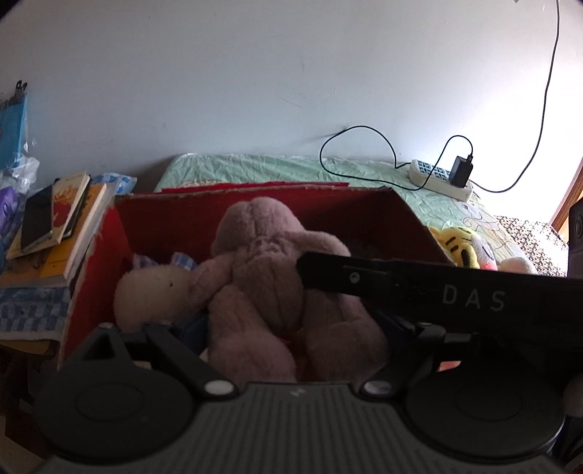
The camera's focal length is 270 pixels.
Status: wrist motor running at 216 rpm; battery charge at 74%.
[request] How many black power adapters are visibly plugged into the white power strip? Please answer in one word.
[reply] One
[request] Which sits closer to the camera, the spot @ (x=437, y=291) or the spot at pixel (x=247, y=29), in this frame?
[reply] the spot @ (x=437, y=291)
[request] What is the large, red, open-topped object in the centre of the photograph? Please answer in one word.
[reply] Box
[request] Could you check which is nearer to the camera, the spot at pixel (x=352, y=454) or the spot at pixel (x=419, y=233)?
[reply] the spot at pixel (x=352, y=454)
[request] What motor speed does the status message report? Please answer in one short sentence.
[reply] The reported wrist motor speed is 216 rpm.
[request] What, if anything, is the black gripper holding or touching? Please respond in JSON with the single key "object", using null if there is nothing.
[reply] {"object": "pink plush toy"}
